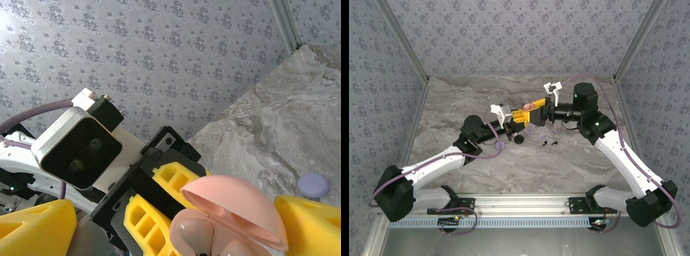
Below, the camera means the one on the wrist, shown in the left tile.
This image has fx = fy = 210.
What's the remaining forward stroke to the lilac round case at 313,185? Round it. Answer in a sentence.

To be level with the lilac round case at 313,185, the gripper must still advance 0.23 meters.

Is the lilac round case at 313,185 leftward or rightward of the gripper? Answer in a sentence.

To reach the lilac round case at 313,185, the hand has to go right.

